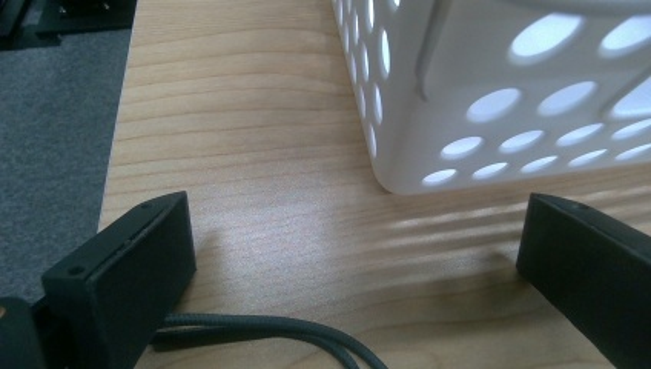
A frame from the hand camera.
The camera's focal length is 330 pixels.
The depth of the spot at pixel <315, 311> is 9.1 centimeters.
In this image, the depth of the spot at pixel <515, 274> is roughly 9.6 centimeters.
Between the spot at pixel <267, 279> and the spot at pixel <48, 248>, the one closer to the camera is the spot at pixel <267, 279>.
Seen from the camera, the spot at pixel <247, 171> lies at a depth of 11.1 centimeters.
As the crow flies, the spot at pixel <515, 274> to the spot at pixel <247, 171> is 8.7 centimeters.
